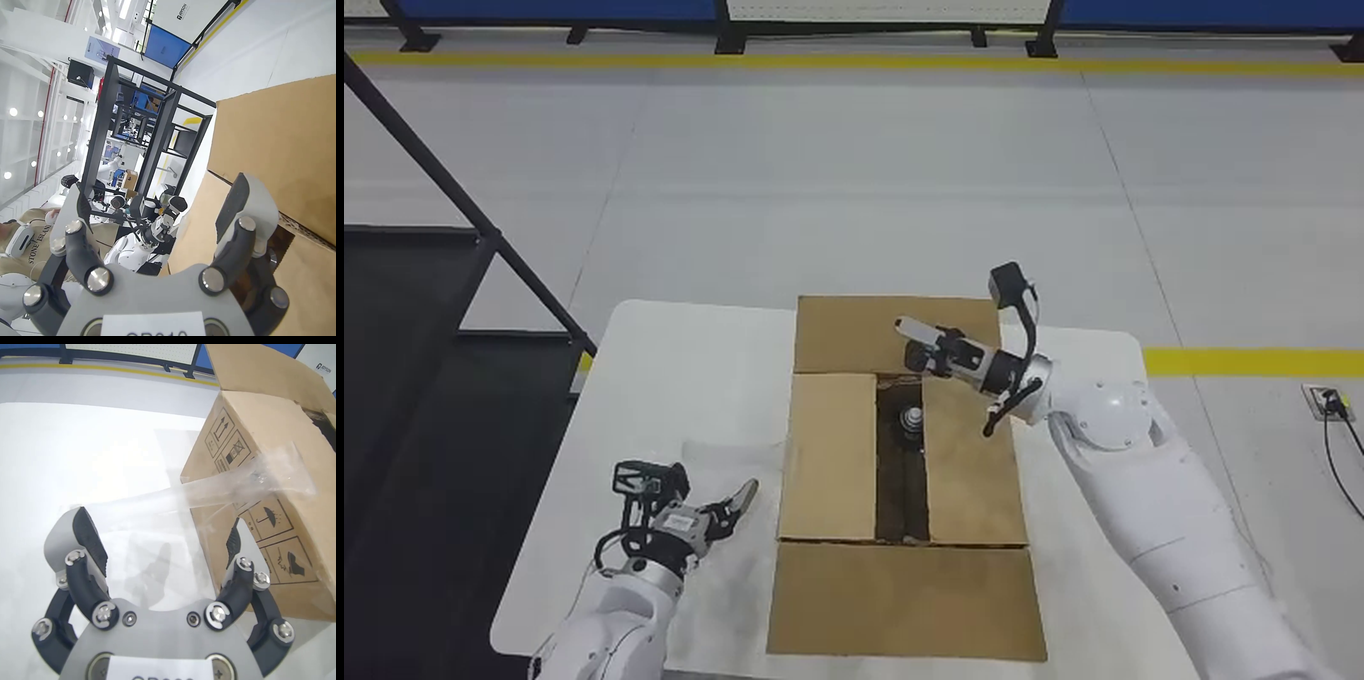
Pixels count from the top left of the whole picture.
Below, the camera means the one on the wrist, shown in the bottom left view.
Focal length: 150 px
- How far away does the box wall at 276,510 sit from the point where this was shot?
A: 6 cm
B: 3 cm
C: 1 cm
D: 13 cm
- D
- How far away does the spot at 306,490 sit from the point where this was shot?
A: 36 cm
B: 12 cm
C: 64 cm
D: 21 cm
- B
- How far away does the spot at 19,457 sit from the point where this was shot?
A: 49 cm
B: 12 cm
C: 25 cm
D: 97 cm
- C
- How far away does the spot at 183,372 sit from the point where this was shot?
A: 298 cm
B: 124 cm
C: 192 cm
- C
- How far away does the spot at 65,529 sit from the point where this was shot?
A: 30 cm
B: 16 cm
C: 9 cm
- C
